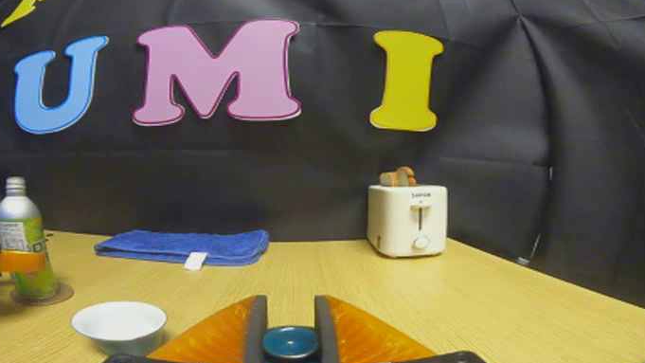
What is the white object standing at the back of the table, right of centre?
A toaster
If I'm looking through this camera, how far away is the coaster at (59,298) in inches?
about 7.8 inches
Measure the straight-line distance from the white teacup at (119,324) to the dark blue teacup lid at (291,351). I need it in inches.
about 7.7 inches
how far away is the folded blue towel at (184,246) from the camera in this shot
I need it in inches.
about 19.3 inches
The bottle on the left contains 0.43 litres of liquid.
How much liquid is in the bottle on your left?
0.43 litres
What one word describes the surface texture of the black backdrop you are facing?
Wrinkled
I need to know: is the white toaster at (406,220) over 40 inches from the camera? (yes/no)
no
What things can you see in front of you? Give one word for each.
Bottle, bowl, towel, toaster, letters, table, backdrop, gripper
